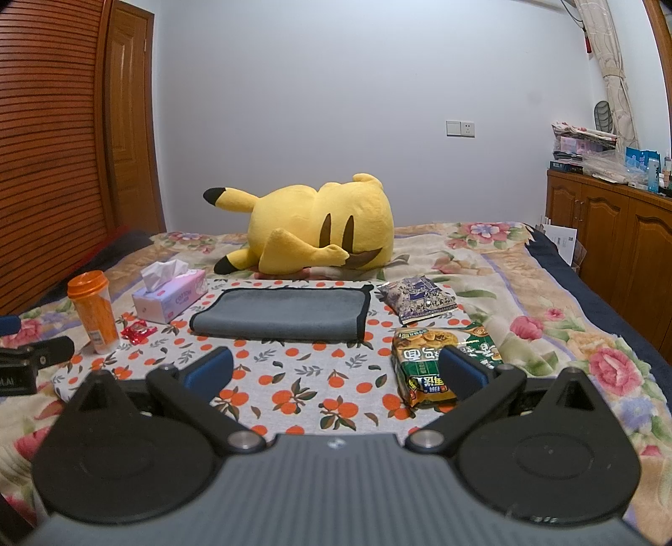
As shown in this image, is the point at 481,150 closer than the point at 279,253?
No

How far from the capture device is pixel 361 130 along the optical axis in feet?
5.48

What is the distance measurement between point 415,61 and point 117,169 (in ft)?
6.26

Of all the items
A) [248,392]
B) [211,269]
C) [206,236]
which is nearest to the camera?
[248,392]

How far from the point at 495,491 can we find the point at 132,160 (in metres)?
2.23

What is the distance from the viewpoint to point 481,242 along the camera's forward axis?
37.71 inches

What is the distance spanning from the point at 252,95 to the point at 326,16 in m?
0.70

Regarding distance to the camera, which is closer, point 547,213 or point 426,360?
point 426,360

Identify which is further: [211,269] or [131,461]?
[211,269]

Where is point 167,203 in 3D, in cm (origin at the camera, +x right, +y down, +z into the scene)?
(-124.7, -53.6, 199.0)

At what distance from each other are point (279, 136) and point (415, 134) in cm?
80.8

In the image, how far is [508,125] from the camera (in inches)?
59.70

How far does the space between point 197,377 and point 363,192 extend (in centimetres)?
72.8

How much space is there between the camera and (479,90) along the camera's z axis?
147.0 centimetres

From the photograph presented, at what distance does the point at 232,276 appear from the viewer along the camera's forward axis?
2.670ft

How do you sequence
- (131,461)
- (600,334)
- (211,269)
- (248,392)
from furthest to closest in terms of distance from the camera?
(211,269)
(600,334)
(248,392)
(131,461)

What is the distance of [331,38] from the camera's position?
1.47 m

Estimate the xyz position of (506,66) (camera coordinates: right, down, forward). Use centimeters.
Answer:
(102.9, -127.9, 137.1)

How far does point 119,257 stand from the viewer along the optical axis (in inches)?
34.20

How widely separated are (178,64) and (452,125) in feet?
6.16

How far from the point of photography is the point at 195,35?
4.889 feet

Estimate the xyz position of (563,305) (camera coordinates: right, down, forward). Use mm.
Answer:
(502, 65, 556)

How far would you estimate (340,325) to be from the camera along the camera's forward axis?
19.07 inches
